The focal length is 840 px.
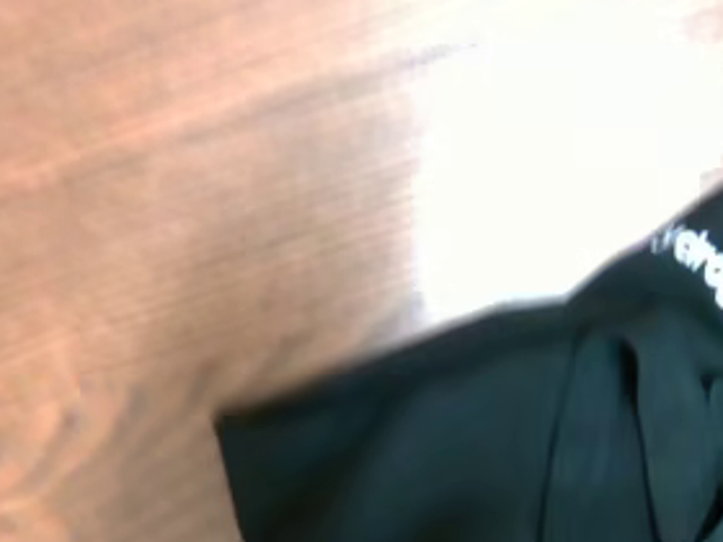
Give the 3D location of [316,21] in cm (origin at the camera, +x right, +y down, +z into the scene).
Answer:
(-1.7, -9.5, 33.3)

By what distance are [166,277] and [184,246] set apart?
14 millimetres

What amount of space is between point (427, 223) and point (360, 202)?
27 mm

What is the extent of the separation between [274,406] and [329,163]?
0.10m

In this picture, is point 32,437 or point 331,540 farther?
point 32,437

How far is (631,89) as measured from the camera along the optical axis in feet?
1.06

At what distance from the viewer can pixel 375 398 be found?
0.32 metres

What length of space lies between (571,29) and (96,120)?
0.613ft

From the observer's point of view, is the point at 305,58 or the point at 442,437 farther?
the point at 305,58

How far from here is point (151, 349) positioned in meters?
0.34

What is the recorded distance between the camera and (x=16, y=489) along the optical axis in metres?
0.34

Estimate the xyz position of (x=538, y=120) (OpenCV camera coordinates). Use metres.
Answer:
(0.069, -0.058, 0.326)

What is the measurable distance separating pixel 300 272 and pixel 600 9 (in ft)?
0.50

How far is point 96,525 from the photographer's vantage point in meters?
0.34

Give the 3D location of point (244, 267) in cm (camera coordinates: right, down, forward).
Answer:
(-4.5, -0.1, 33.4)

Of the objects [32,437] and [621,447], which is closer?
[621,447]

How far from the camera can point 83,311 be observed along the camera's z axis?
33.9 centimetres

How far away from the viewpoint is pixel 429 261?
12.93 inches

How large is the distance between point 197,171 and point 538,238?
5.32 inches

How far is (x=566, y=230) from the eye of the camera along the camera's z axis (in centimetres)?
32.4

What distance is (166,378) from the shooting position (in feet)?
1.10
